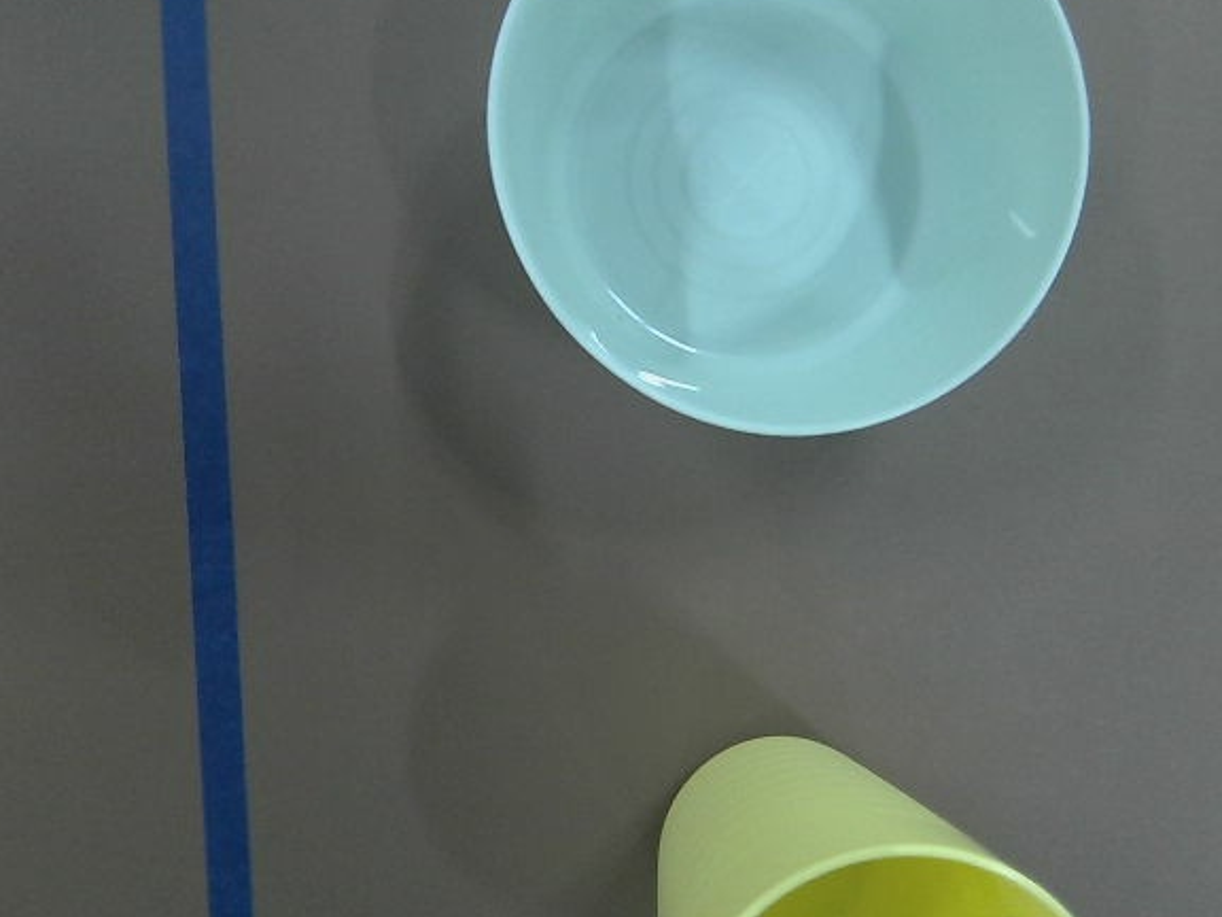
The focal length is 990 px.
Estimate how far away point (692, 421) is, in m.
0.238
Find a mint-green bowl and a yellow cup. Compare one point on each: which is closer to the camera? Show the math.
Mint-green bowl: pixel (788, 124), depth ≈ 23.7 cm
Yellow cup: pixel (783, 828), depth ≈ 17.9 cm
Depths: 17.9 < 23.7
Closer to the camera: yellow cup
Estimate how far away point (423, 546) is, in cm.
23.3
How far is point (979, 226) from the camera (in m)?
0.221
